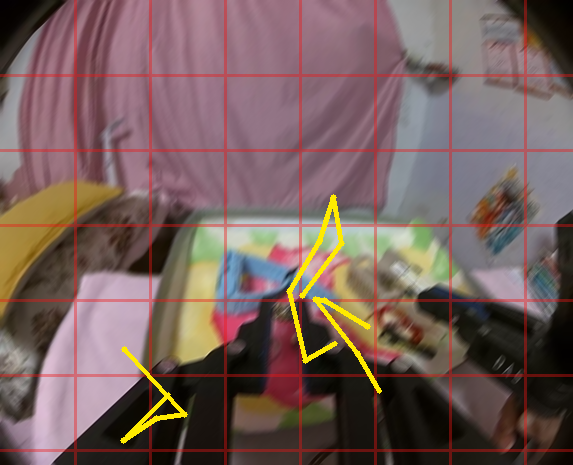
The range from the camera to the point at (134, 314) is six inches.
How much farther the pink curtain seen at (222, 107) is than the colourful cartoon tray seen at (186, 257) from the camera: twenty-four inches.
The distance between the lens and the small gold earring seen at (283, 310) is five inches.
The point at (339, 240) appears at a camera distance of twelve inches.
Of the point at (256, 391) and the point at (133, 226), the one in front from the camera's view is the point at (256, 391).
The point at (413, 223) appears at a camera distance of thirteen inches.
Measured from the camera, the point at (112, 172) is thirty-three inches away.
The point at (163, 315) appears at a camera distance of five inches.
